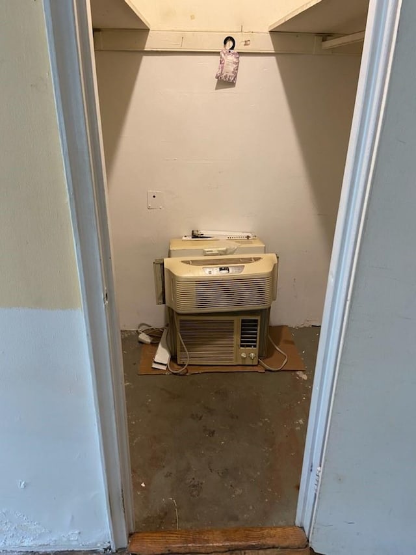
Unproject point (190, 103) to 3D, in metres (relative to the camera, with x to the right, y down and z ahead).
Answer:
(-0.09, -0.93, 2.06)

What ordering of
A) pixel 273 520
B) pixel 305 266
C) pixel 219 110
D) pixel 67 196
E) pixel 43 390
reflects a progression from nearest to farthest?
pixel 67 196
pixel 43 390
pixel 273 520
pixel 219 110
pixel 305 266

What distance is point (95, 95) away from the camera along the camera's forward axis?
810 millimetres

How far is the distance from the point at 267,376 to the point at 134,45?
6.14 ft

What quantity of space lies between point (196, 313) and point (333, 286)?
1.19 meters

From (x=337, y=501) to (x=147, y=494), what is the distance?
2.41 feet

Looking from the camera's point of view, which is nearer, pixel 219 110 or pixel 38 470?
pixel 38 470

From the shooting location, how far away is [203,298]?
6.57ft

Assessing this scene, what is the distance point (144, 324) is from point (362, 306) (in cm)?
182

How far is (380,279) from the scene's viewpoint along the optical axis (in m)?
0.92

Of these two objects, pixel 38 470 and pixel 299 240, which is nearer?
pixel 38 470

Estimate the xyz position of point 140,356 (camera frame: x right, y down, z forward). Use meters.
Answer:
(-0.40, 0.48, 2.32)

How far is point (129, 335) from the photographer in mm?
2531

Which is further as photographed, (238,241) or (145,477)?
(238,241)

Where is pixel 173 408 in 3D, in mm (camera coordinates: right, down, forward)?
(-176, 663, 1953)

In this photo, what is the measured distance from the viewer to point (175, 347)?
222cm

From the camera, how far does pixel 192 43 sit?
1.94 meters

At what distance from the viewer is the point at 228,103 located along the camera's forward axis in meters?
2.07

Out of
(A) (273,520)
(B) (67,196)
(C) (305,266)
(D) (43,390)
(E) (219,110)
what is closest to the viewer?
(B) (67,196)

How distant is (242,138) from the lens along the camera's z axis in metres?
2.14

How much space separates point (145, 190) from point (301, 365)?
1.35 m

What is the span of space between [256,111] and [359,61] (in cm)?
59

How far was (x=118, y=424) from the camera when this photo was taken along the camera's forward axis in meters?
1.12
